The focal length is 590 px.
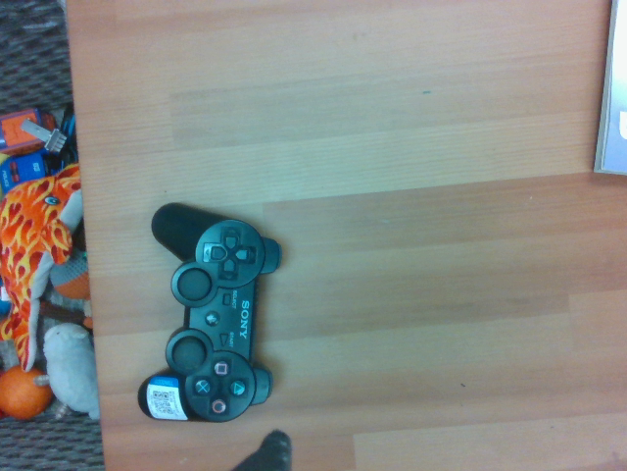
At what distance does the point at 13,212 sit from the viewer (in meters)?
0.822

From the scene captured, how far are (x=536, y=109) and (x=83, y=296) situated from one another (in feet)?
2.225

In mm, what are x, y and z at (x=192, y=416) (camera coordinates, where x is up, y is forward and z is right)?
(-128, 409, -84)

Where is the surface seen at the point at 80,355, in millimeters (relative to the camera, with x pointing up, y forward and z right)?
(-178, 844, -330)

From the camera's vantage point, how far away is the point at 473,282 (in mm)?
446

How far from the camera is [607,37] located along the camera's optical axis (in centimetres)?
45.1

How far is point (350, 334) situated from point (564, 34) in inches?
10.90

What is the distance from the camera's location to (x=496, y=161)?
0.449 m

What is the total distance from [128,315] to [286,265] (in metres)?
0.124

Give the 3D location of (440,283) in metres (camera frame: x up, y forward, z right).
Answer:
(-0.040, 0.447, 0.094)

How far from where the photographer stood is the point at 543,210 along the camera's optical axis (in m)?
0.447

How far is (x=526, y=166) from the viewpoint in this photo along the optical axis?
1.471ft

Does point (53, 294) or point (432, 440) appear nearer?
point (432, 440)

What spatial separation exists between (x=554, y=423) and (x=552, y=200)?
16.5 centimetres

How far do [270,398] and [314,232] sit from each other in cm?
12.9

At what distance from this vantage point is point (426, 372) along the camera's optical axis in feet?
1.461

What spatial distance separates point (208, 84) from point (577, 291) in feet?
1.040

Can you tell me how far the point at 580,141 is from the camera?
17.65 inches

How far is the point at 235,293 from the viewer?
409 mm

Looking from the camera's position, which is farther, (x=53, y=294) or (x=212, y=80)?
(x=53, y=294)
